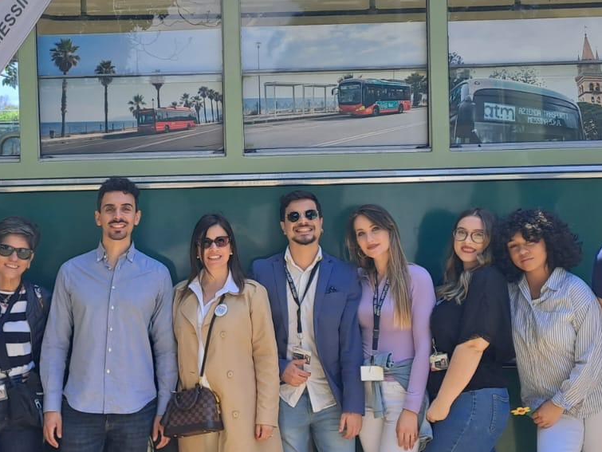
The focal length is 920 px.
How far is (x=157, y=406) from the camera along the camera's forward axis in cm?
357

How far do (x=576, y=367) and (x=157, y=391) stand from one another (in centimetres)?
159

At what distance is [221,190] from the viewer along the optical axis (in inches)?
150

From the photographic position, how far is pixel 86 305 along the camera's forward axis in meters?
3.45

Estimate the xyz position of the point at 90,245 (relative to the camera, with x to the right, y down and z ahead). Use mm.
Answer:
(-877, 83, 3788)

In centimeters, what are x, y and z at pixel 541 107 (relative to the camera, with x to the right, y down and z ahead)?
(99, -49, 393)

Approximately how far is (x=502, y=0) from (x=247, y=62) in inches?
42.5

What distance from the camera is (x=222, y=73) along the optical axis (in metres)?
3.77

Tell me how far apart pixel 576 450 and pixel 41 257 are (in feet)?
7.38

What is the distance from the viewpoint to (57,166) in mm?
3733

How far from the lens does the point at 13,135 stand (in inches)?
147

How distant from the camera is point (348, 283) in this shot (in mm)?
3563

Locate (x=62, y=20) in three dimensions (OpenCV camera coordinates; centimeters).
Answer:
(-98, -84, 371)

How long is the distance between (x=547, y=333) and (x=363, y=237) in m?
0.78

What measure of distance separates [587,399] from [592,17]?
5.11ft

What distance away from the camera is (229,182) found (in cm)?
379

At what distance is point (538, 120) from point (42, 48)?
207 centimetres

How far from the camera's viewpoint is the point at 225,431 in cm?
348
